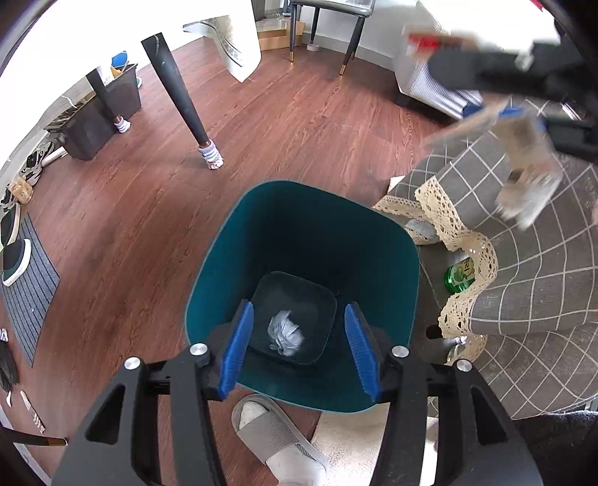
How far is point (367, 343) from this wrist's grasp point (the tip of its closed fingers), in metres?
0.051

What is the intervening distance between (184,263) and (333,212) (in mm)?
380

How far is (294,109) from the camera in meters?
0.759

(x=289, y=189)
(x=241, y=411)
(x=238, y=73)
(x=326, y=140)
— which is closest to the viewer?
(x=289, y=189)

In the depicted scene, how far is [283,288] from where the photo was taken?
0.488 meters

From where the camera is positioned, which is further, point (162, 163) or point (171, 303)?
point (162, 163)

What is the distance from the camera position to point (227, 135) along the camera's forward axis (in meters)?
0.666

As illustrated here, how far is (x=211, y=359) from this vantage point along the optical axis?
2.89 inches

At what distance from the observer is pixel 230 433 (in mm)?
355

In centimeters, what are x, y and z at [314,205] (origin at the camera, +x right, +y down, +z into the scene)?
(2.2, -5.3, 28.5)

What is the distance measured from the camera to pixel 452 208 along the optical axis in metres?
0.207

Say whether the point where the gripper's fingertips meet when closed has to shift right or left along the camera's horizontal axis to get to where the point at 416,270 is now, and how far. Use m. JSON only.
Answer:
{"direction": "right", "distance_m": 0.138}

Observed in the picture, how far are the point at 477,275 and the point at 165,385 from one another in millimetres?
305

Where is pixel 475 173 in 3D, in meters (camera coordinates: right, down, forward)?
(0.189, -0.078, 0.179)

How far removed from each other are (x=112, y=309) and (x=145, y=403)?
55.9cm

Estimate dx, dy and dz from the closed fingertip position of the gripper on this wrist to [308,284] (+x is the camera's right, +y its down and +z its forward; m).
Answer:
(0.026, 0.045, 0.366)

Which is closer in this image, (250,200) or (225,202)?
(250,200)

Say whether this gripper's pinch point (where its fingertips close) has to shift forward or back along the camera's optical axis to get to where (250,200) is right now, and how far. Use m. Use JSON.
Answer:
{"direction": "forward", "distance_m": 0.124}

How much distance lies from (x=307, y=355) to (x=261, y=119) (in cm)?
74.7

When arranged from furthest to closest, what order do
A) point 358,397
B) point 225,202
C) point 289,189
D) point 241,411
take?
point 225,202 > point 241,411 > point 289,189 > point 358,397

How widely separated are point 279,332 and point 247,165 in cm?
45.8

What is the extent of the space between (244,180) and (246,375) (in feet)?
1.673

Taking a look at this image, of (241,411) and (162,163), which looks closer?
(241,411)

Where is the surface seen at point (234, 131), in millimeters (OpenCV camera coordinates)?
(-210, -390, 678)

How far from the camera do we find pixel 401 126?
0.814 m

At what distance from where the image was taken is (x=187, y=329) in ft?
0.595

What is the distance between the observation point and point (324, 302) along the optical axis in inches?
19.15
